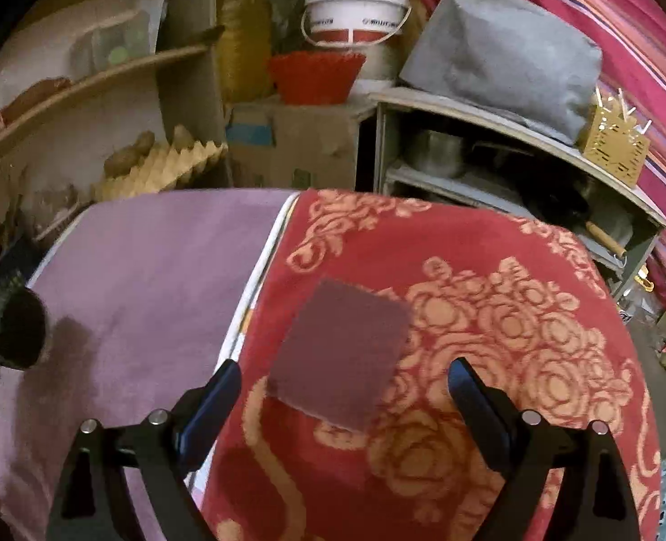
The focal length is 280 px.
Is it the red floral cloth located at 499,328 or the red bowl located at 314,76 that's farther from the camera?
1) the red bowl
2) the red floral cloth
Answer:
1) the red bowl
Depth comparison between the cardboard box located at 292,144 and the spot at 420,147: which is farther?
1) the spot at 420,147
2) the cardboard box located at 292,144
Answer:
1) the spot at 420,147
Camera distance of the spot at 469,258?
1) 398 millimetres
2) 116 millimetres
3) 215 millimetres
4) 63 millimetres
Answer:
3) 215 millimetres
Depth of the spot at 546,317 from the viewer?
1) 285 millimetres
2) 168 millimetres
Answer:
2) 168 millimetres
What is the depth value of the spot at 244,55?
1) 272 millimetres
2) 556 millimetres
Answer:
2) 556 millimetres
